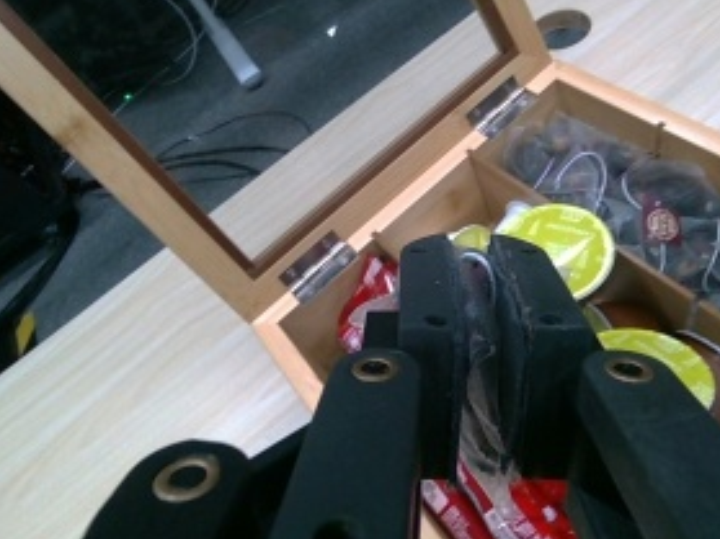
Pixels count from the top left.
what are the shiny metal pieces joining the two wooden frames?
hinges
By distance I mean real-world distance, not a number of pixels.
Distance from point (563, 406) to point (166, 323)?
0.392 m
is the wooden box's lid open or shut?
open
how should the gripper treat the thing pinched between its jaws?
gently, light grip so it doesn't tear
